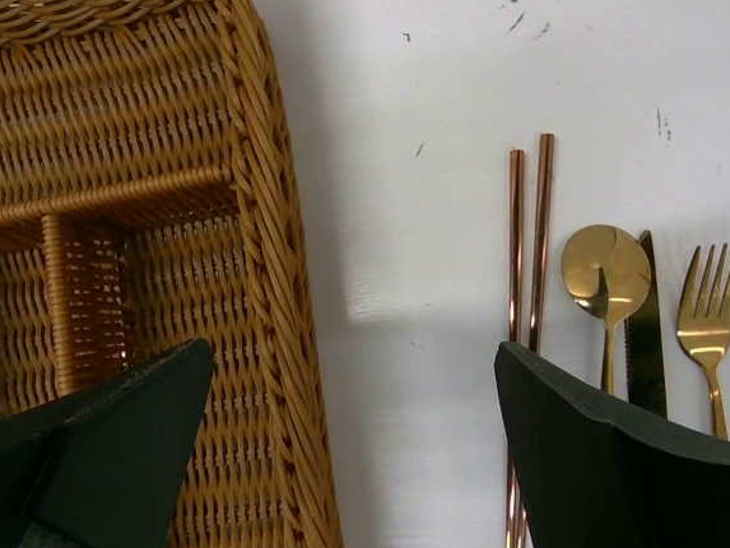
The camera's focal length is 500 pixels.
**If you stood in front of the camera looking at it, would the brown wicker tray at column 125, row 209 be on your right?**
Yes

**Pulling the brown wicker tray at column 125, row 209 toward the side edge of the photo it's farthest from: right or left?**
Right

